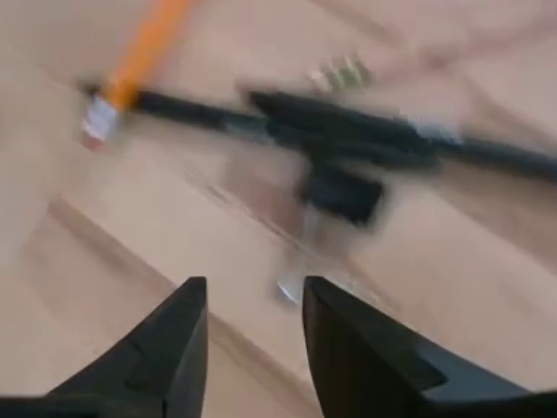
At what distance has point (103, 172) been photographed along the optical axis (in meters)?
0.196

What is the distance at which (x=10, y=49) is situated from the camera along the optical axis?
0.660ft

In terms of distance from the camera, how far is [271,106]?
188mm

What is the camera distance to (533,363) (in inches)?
7.28

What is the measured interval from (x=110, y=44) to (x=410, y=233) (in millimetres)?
148

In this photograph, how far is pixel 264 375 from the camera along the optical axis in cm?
18.9

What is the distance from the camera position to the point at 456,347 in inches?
7.34

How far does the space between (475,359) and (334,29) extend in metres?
0.139

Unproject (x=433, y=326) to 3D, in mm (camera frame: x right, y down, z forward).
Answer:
(58, 45, 187)

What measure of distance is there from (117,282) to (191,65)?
9.7 centimetres

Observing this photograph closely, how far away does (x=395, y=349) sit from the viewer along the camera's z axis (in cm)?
7.2

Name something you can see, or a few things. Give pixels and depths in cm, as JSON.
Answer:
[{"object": "clip", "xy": [342, 194], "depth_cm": 18.6}]

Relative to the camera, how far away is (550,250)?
18.7 cm

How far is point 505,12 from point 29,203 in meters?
0.209

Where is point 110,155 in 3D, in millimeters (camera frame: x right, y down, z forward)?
(-73, -23, 197)
